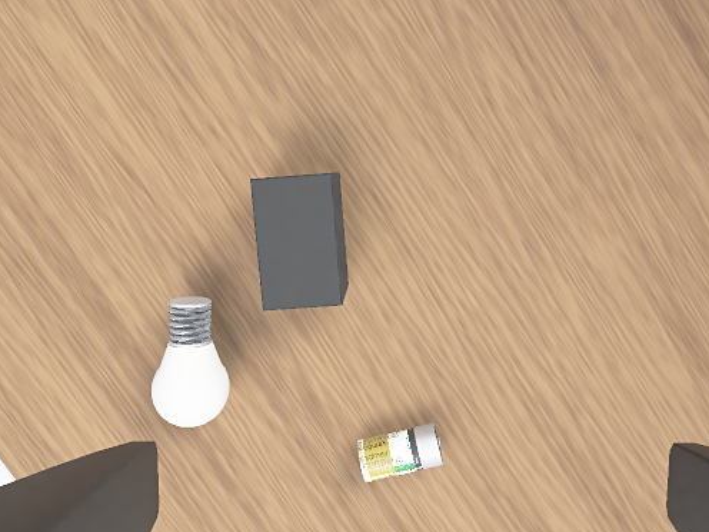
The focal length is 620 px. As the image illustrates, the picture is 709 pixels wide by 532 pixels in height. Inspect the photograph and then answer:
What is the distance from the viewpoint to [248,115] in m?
0.38

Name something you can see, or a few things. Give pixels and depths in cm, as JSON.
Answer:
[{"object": "bulb", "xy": [190, 368], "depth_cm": 37.0}, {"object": "battery", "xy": [399, 452], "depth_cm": 38.7}, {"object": "box", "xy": [300, 240], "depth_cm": 33.2}]

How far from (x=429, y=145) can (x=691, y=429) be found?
251 millimetres

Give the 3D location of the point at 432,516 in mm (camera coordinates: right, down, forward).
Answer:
(53, 167, 419)

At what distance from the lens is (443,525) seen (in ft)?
1.38

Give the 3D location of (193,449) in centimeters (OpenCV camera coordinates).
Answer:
(-10.6, 12.1, 42.0)

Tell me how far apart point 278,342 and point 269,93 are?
158 mm

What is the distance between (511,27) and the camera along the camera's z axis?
36.8cm

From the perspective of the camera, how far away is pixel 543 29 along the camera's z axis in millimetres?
367

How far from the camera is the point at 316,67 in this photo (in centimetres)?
37.7

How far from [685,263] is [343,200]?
0.22 metres

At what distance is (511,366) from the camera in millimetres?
401

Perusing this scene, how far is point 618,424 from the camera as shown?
1.323ft

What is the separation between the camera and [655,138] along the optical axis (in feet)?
1.23
